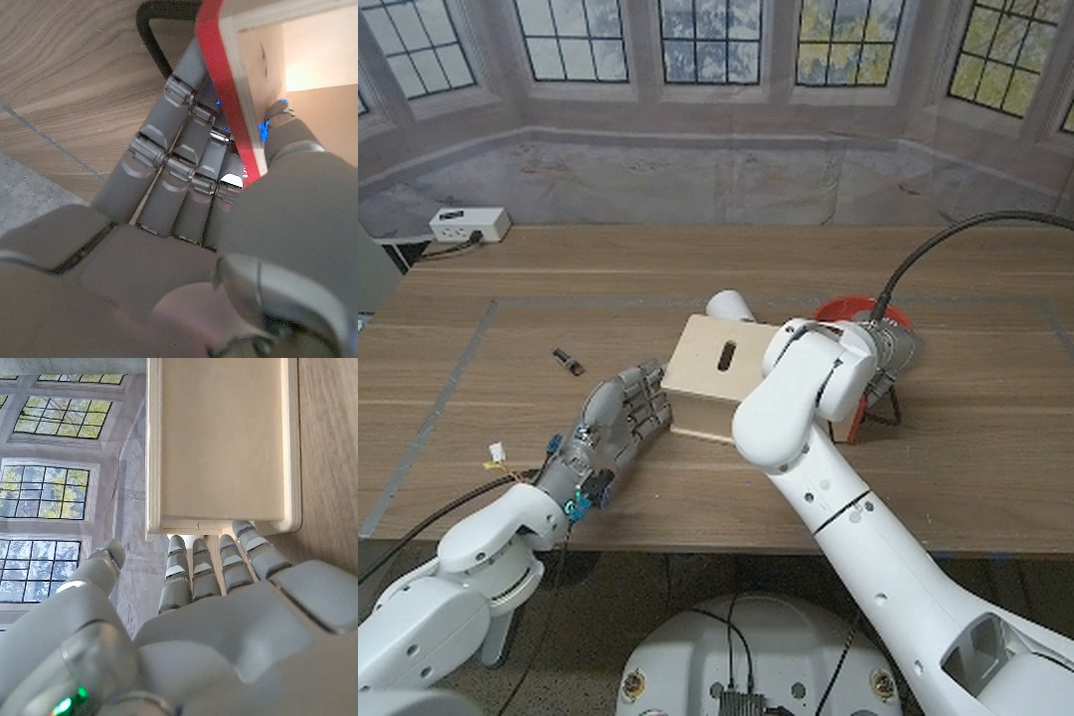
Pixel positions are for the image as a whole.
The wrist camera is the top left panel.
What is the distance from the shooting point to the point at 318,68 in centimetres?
14.9

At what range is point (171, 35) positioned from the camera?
189 mm

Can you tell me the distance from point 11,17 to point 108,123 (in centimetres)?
13.4

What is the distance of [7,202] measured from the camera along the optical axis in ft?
1.883

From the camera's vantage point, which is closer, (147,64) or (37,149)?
(147,64)

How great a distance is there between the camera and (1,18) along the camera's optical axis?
23.1cm

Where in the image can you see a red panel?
(225, 80)

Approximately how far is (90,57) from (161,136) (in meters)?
0.183

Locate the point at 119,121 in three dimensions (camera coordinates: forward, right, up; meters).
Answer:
(0.316, -0.081, 0.072)

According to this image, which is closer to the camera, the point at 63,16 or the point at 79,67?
the point at 63,16

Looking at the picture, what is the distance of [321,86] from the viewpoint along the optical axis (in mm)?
157

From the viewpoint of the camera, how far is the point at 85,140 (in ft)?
1.281

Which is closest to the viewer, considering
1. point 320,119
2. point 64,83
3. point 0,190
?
point 320,119

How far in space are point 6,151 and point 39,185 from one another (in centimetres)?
11.5

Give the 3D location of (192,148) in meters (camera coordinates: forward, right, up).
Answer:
(0.114, 0.007, 0.014)

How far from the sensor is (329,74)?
149 millimetres

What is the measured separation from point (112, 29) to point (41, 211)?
1.889 ft

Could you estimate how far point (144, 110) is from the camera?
0.916 feet
